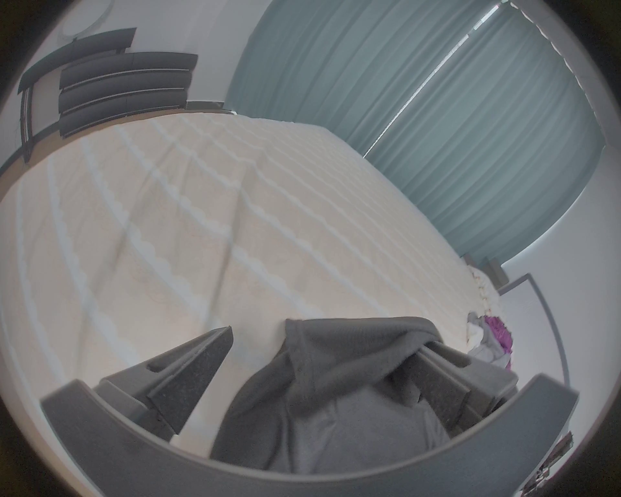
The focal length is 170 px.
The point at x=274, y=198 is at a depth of 10.5 inches.
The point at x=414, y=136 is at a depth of 37.9 inches.
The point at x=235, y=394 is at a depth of 4.1 inches.
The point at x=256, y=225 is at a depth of 8.5 inches.
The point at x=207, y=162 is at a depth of 9.3 inches.
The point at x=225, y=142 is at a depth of 11.6 inches.
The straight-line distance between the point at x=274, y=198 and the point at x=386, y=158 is 49.5 inches.
